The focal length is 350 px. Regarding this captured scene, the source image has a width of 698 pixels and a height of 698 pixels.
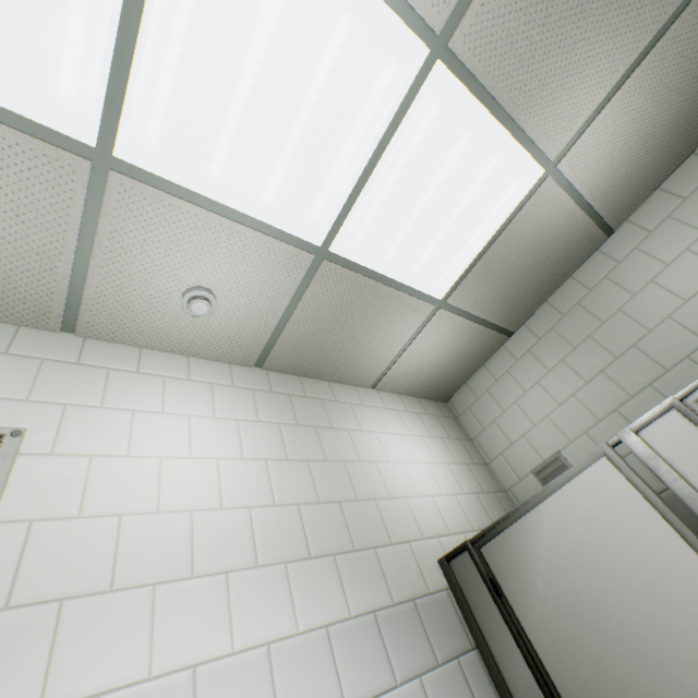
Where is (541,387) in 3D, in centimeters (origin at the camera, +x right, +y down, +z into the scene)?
(153, 31, 278)

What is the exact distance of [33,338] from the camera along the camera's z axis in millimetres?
1628

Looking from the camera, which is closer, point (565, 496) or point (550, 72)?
point (565, 496)

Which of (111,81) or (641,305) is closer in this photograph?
(111,81)

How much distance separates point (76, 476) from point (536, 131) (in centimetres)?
263

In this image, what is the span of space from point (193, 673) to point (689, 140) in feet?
12.2

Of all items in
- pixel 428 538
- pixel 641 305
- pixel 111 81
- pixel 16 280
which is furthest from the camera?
pixel 641 305

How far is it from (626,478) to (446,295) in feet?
5.01

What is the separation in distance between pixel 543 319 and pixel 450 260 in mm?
1191

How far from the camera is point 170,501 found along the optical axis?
1.42 m

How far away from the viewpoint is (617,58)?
5.64 ft

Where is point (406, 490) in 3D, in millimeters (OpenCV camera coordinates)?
(362, 894, 2209)

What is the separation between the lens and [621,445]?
2.30m

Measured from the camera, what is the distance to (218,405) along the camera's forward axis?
192 cm

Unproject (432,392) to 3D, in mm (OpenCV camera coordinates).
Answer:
(774, 399, 3236)

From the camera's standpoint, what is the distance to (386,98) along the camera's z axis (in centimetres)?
151

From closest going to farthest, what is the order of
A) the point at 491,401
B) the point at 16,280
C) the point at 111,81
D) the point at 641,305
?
the point at 111,81 → the point at 16,280 → the point at 641,305 → the point at 491,401

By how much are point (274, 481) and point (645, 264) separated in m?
2.79

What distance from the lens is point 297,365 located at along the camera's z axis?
7.95ft

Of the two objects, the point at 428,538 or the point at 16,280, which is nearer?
the point at 16,280

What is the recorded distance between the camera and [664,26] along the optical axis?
170 centimetres

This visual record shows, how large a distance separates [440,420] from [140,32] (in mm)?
2995

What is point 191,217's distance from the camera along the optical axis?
1568 millimetres
